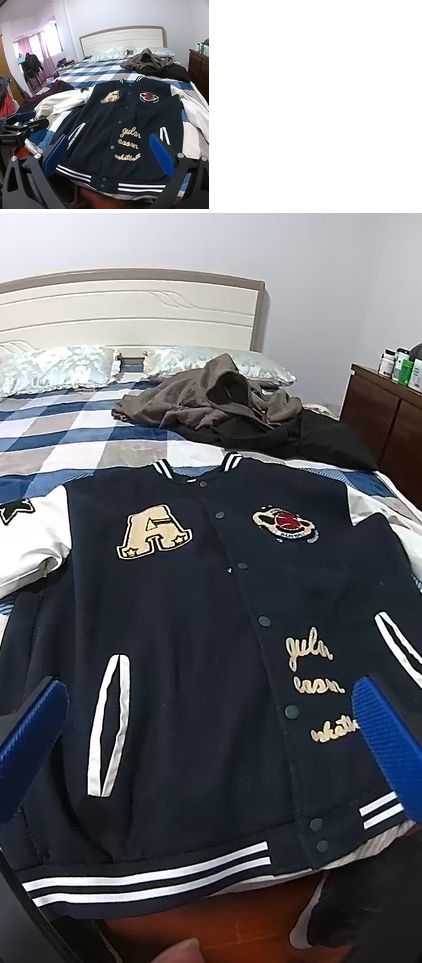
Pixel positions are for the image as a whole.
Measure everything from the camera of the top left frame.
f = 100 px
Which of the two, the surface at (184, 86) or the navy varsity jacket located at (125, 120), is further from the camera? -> Probably the surface at (184, 86).
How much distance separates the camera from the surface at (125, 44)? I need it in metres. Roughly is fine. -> Its depth is about 1.63 metres.
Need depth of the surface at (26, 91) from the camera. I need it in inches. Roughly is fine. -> Looks like 83 inches.
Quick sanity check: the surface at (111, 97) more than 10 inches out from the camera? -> Yes
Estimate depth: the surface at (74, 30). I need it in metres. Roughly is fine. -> Estimated at 1.79 metres.
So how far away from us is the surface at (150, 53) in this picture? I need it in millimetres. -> It's roughly 834 millimetres from the lens.
